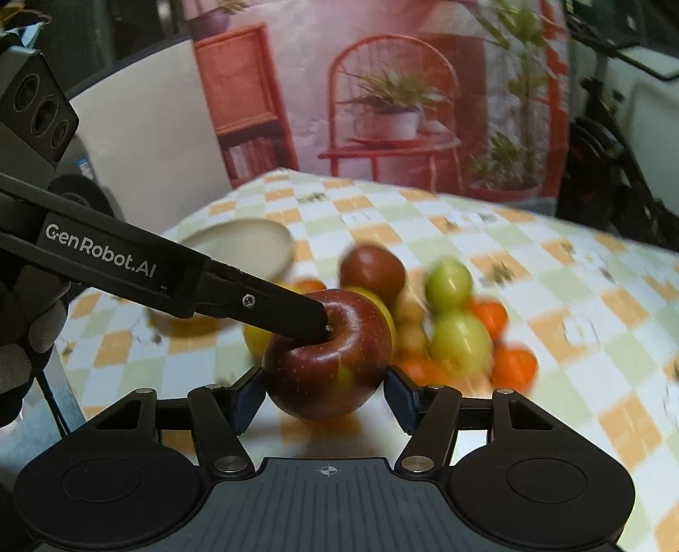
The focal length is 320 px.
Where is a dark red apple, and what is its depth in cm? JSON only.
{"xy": [326, 380], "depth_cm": 11.6}
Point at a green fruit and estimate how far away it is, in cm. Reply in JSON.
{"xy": [449, 284], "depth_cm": 25.0}
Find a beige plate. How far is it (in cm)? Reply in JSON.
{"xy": [258, 246], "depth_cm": 40.6}
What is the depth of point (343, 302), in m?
0.14
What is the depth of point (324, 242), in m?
0.40
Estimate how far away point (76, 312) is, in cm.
38.3
